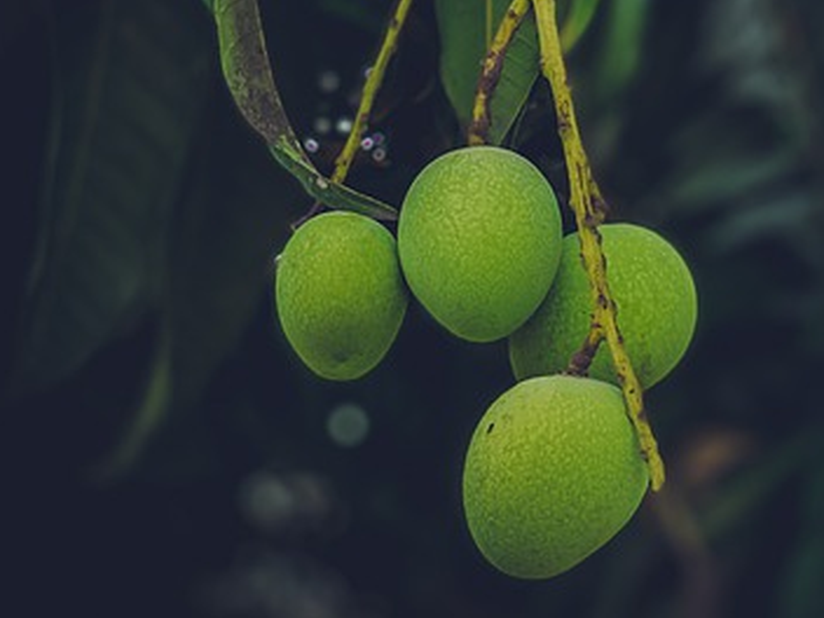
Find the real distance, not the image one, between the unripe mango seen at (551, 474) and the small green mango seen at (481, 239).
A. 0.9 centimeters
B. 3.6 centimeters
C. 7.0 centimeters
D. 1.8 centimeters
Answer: C
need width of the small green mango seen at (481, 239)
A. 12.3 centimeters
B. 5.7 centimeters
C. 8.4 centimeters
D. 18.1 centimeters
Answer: B
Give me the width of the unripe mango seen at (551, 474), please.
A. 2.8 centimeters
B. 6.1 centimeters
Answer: B
